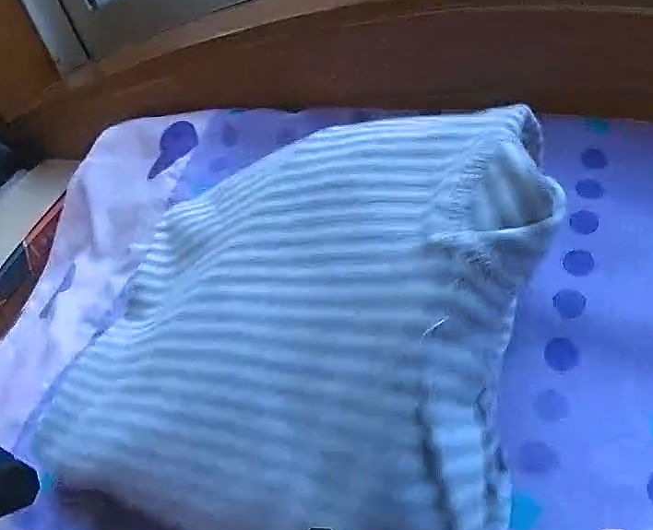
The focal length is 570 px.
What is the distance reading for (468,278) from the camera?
12.9 cm

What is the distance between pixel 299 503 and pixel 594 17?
0.757 ft

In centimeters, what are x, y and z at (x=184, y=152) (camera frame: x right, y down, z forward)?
(-9.3, -7.4, 35.6)

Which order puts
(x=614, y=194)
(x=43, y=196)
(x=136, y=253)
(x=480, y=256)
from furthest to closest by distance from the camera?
(x=43, y=196)
(x=136, y=253)
(x=614, y=194)
(x=480, y=256)

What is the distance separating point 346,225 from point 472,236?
4.4cm

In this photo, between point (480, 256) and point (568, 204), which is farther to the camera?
point (568, 204)

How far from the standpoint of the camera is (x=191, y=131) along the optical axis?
0.363m

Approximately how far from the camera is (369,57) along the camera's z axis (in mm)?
303

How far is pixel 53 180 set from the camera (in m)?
0.506

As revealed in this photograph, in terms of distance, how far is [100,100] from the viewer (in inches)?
17.54

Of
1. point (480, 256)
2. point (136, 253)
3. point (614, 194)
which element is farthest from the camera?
point (136, 253)

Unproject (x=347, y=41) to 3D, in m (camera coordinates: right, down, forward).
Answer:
(0.006, -0.126, 0.305)

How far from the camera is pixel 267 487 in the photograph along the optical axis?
149 mm

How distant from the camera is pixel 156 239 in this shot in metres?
0.278

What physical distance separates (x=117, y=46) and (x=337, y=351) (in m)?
0.573

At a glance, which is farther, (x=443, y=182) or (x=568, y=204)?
(x=568, y=204)

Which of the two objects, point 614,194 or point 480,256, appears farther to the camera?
point 614,194

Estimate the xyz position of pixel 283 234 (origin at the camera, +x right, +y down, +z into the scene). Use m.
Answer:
(-0.014, -0.010, 0.184)

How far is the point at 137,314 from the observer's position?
9.92 inches

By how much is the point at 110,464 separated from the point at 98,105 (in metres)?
0.356

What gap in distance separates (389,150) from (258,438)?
9.3 cm

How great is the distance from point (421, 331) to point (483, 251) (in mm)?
24

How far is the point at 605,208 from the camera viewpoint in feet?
0.709
